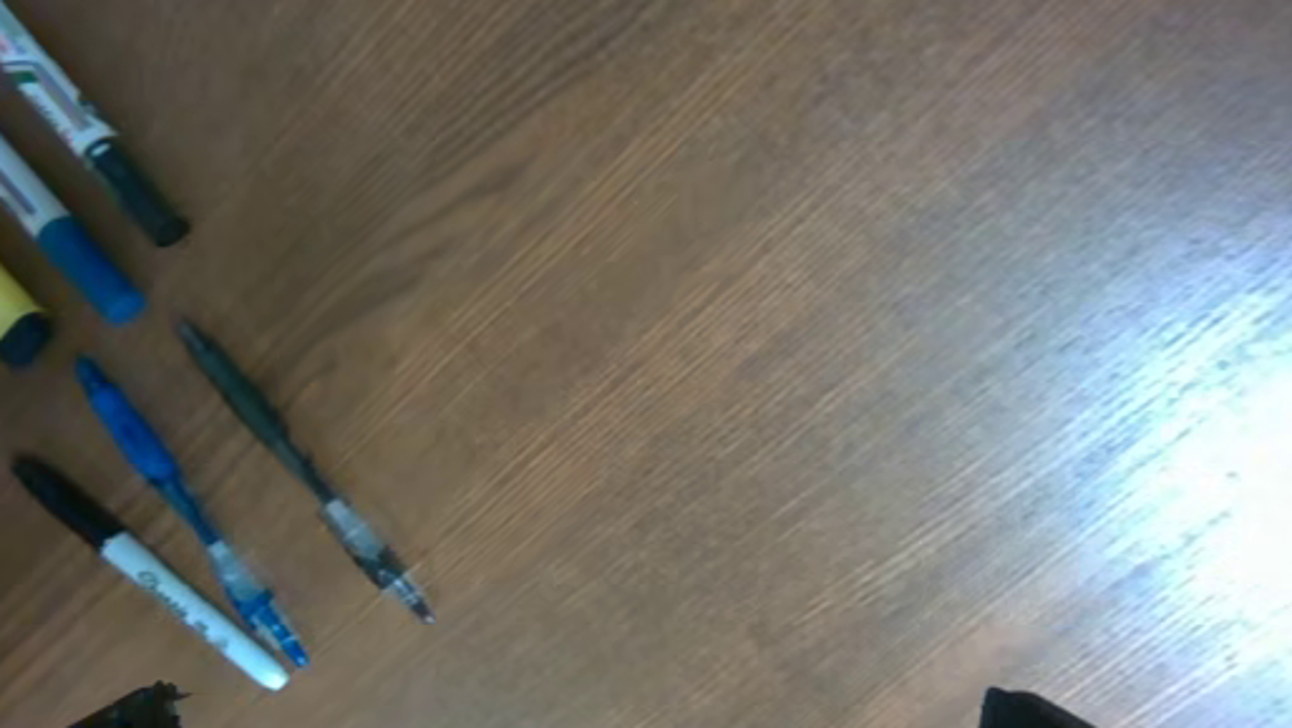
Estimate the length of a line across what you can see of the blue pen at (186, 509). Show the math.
Real span ≈ 14.5 cm
Edges: (78, 359), (299, 666)
Span in pixels = √((299 - 78)² + (666 - 359)²) = 378 px
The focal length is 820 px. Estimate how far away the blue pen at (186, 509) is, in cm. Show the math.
Distance = focal length × real span / span in pixels = 820 × 14.5 / 378 = 31.5 cm
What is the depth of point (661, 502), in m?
0.289
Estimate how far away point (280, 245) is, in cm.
29.4
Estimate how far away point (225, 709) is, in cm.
33.3
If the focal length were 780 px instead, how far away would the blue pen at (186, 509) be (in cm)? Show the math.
Distance = focal length × real span / span in pixels = 780 × 14.5 / 378 = 29.9 cm
